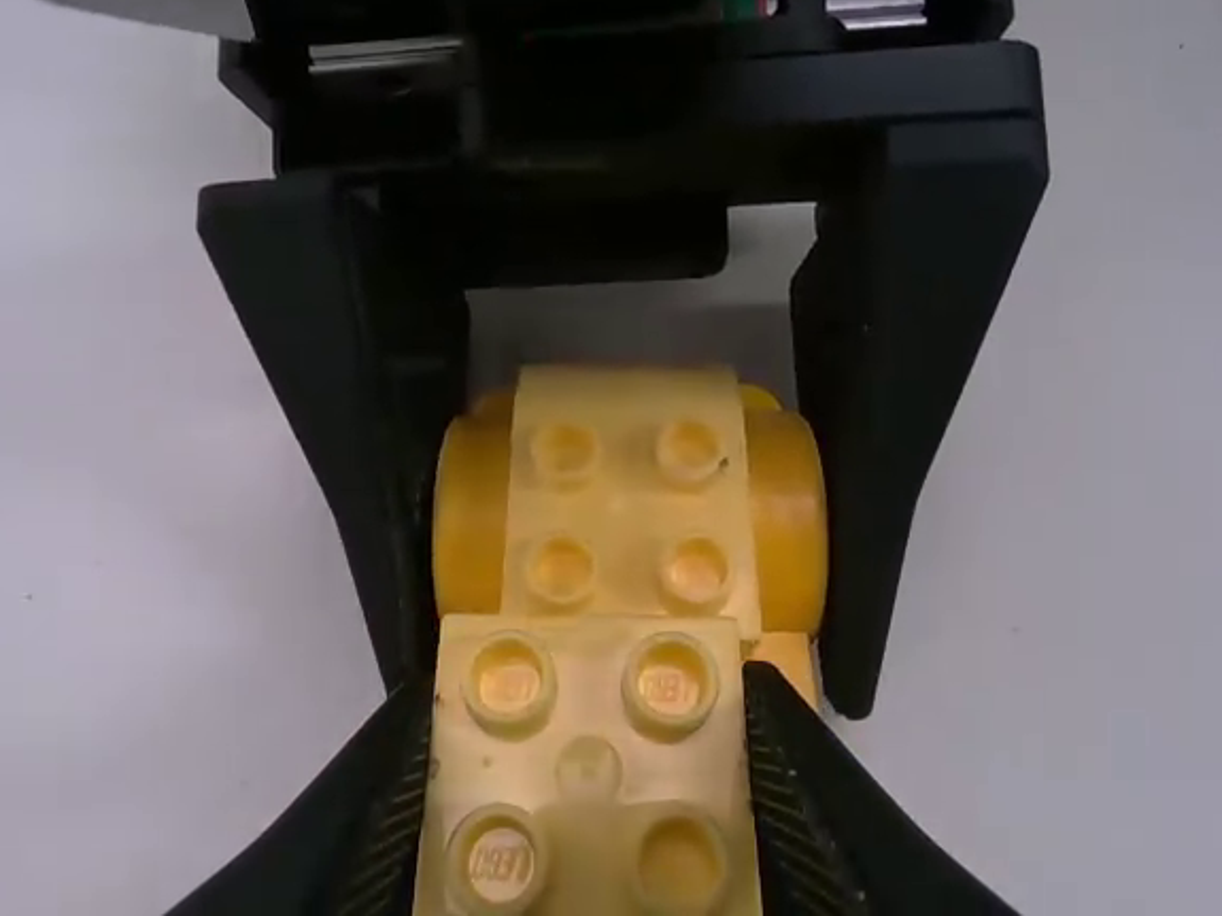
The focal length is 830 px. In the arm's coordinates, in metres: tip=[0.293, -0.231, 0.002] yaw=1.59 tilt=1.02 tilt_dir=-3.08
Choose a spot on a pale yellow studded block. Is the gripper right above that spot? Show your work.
Pale yellow studded block: pixel (585, 764)
Going straight down, the gripper lands at: (590, 714)
Gap right in the picture ≈ 0.001 m
Gap up in the picture ≈ -0.007 m
Picture right, in the arm's axes = (cos(yaw), sin(yaw)) = (cos(1.59), sin(1.59)) = (-0.019, 1.000)
Picture up, in the arm's axes = (-sin(yaw), cos(yaw)) = (-1.000, -0.019)
Move = gap right × picture right + gap up × picture up = 0.001 × (-0.019, 1.000) + (-0.007) × (-1.000, -0.019) = (0.007, 0.001) m
New position = tip + move = (0.293, -0.231) + (0.007, 0.001) = (0.300, -0.230) m
Length of the move = √(0.007² + 0.001²) = 0.007 m
Lined up (within 0.02 m)? 0.007 < 0.02, so yes
